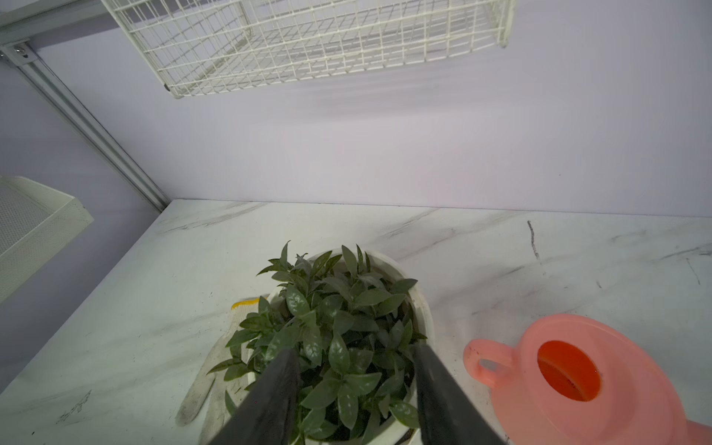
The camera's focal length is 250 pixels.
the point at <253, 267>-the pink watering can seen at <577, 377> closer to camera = The pink watering can seen at <577, 377>
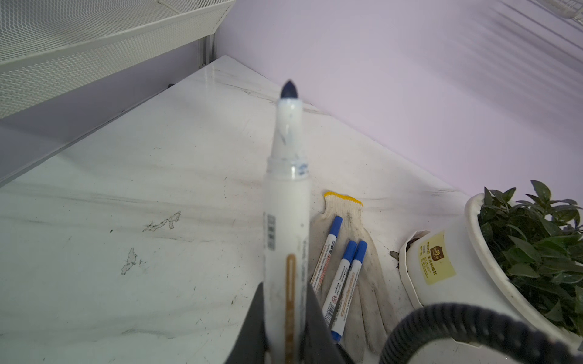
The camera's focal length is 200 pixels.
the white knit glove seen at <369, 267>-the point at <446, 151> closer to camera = The white knit glove seen at <369, 267>
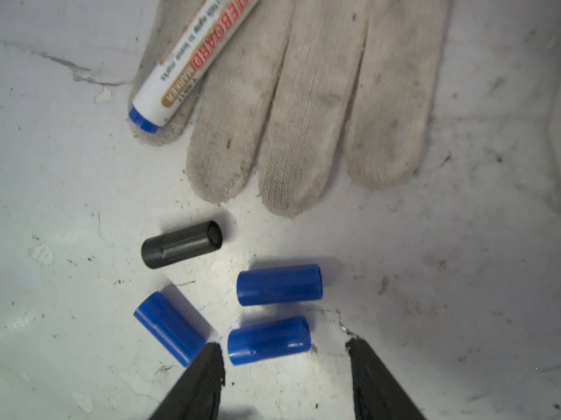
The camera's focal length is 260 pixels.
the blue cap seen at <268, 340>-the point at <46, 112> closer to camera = The blue cap seen at <268, 340>
